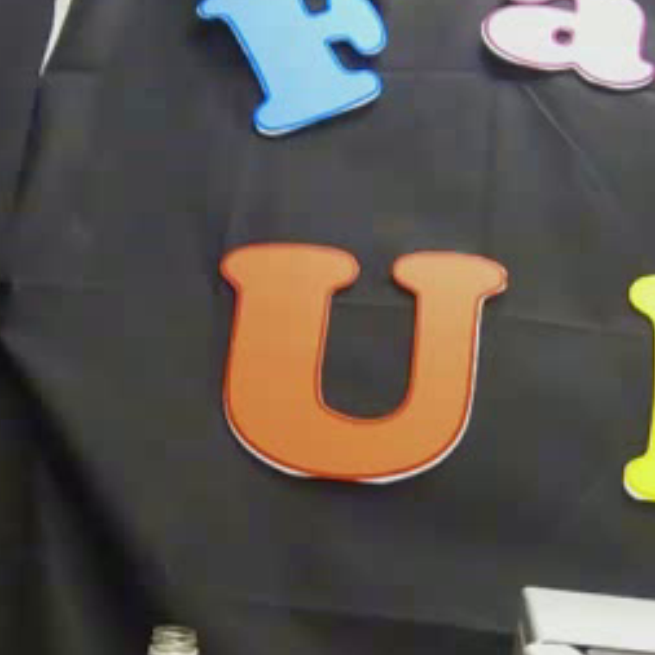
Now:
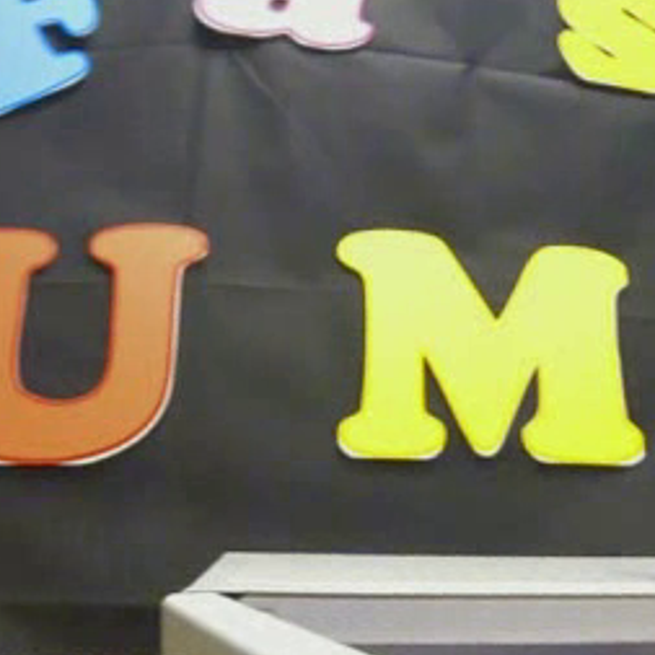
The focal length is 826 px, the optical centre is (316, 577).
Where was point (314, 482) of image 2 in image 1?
[598, 519]
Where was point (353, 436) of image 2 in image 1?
[638, 478]
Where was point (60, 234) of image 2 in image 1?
[363, 255]
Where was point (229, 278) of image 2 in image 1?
[525, 312]
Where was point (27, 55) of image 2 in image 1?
[318, 70]
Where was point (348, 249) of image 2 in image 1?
[640, 293]
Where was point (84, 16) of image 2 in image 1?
[371, 35]
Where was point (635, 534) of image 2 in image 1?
out of view
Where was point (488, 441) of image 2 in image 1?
out of view
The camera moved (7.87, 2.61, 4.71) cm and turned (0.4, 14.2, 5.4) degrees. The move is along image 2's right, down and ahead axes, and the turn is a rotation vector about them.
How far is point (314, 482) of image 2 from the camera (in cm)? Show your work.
Same point in image 1: (598, 519)
Lens distortion: too large to triangulate
Depth ≈ 81.7 cm
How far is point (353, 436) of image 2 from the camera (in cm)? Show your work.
Same point in image 1: (638, 478)
Lens distortion: too large to triangulate
Depth ≈ 81.6 cm
